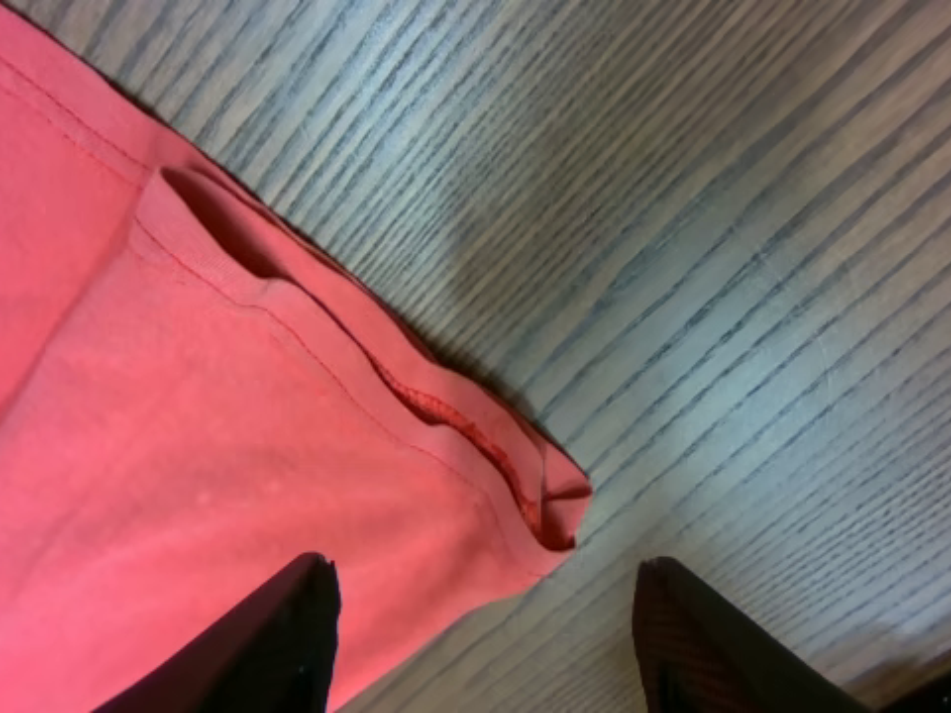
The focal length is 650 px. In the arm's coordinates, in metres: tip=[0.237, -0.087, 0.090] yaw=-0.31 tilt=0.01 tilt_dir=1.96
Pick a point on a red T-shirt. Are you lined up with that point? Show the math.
Red T-shirt: pixel (157, 414)
Going straight down, the gripper lands at: (488, 335)
Offset right in the picture ≈ -0.102 m
Offset up in the picture ≈ -0.028 m
Picture right, in the arm's axes = (cos(yaw), sin(yaw)) = (cos(-0.31), sin(-0.31)) = (0.952, -0.305)
Picture up, in the arm's axes = (-sin(yaw), cos(yaw)) = (0.305, 0.952)
Move = offset right × picture right + offset up × picture up = -0.102 × (0.952, -0.305) + (-0.028) × (0.305, 0.952) = (-0.106, 0.004) m
New position = tip + move = (0.237, -0.087) + (-0.106, 0.004) = (0.131, -0.083) m
Length of the move = √((-0.106)² + 0.004²) = 0.106 m
Lined up (within 0.02 m)? 0.106 ≥ 0.02, so no
